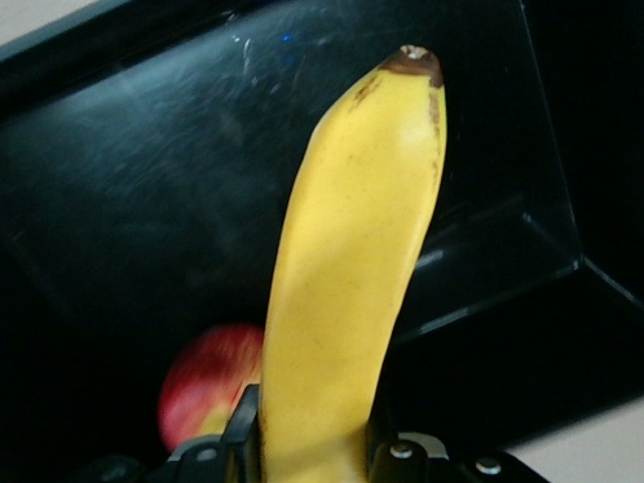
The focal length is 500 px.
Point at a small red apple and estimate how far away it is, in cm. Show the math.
Location: (201, 384)
Opposite edges: (163, 441), (251, 325)
Apparent span = √((251 − 163)² + (441 − 325)²) = 146 px
Real span ≈ 7.5 cm
Distance = focal length × real span / apparent span = 500 × 7.5 / 146 = 25.7 cm
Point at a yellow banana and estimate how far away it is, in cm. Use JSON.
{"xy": [352, 270], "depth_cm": 12.1}
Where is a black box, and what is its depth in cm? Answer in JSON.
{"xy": [616, 154], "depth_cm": 22.7}
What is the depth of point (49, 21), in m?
0.233
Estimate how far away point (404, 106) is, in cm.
11.5
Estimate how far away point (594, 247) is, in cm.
29.2
